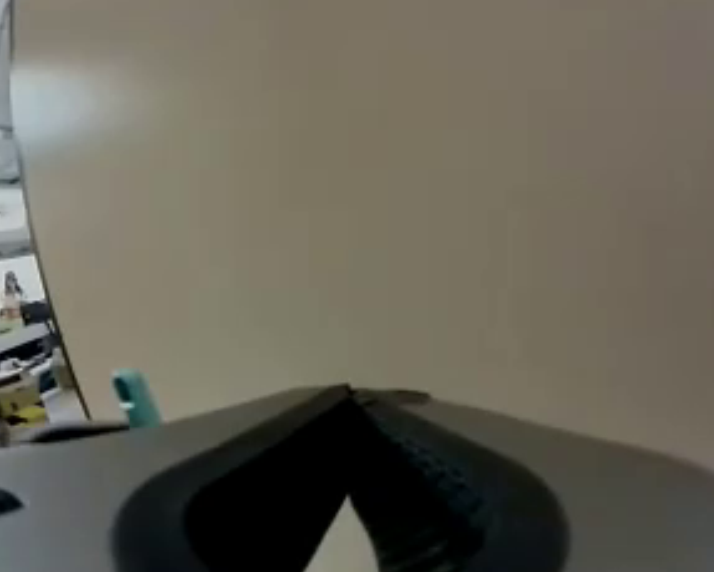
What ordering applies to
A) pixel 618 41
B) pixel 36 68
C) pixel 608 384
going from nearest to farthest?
1. pixel 618 41
2. pixel 608 384
3. pixel 36 68

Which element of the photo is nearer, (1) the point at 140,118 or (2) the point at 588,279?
(2) the point at 588,279

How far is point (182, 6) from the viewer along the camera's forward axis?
0.961ft

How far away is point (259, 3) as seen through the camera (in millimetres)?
277

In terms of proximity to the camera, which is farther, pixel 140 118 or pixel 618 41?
pixel 140 118

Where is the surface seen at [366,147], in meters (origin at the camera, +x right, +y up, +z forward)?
(0.009, 0.113, 0.294)

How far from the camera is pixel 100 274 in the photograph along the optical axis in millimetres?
402

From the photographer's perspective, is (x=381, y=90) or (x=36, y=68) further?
(x=36, y=68)

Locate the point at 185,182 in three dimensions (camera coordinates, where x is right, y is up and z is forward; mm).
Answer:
(-171, 98, 342)

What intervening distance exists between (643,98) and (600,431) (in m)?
0.293

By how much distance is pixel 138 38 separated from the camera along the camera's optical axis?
0.313 metres

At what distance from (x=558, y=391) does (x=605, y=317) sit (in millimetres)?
76

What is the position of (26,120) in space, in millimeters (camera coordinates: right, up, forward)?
(-464, 206, 384)

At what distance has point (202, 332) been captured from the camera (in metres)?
0.380

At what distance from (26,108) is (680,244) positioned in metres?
0.771

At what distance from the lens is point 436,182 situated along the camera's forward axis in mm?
290

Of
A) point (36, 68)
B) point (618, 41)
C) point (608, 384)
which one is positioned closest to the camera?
point (618, 41)

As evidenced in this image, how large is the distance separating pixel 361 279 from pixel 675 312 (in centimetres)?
27.5

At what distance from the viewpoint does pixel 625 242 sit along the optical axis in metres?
0.268

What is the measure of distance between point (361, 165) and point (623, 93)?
224 millimetres

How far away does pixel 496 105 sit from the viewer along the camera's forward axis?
0.262 metres

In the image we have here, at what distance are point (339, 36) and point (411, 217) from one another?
0.554 ft

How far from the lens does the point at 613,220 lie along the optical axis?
265mm
